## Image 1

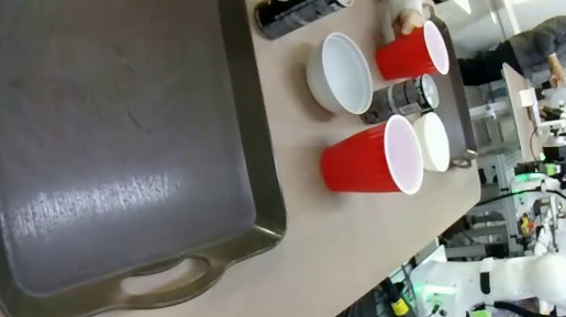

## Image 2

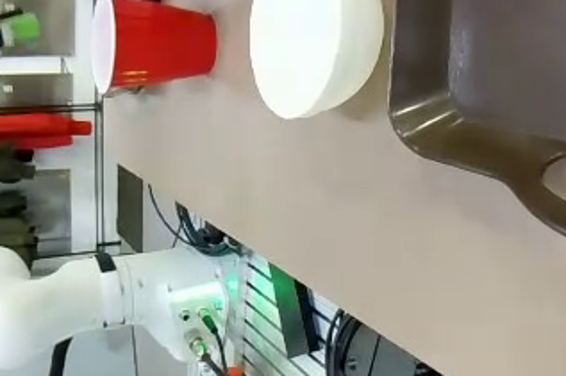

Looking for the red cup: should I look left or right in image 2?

Left.

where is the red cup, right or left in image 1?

Right.

